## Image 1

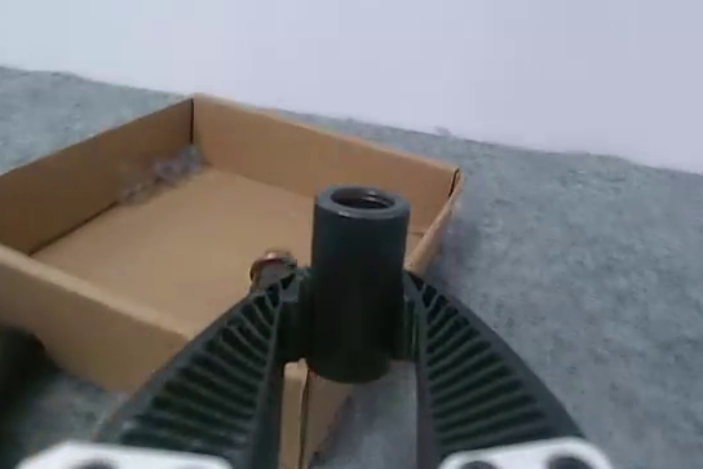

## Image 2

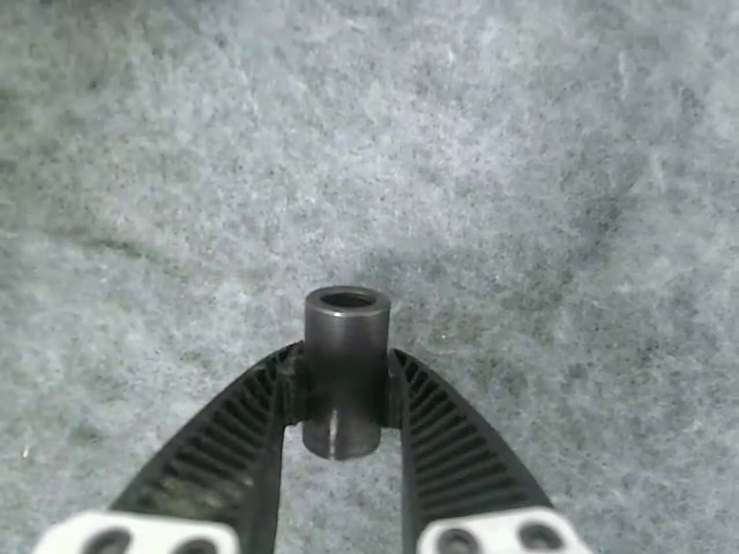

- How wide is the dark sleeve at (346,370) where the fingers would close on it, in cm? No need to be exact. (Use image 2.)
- 2 centimeters wide.
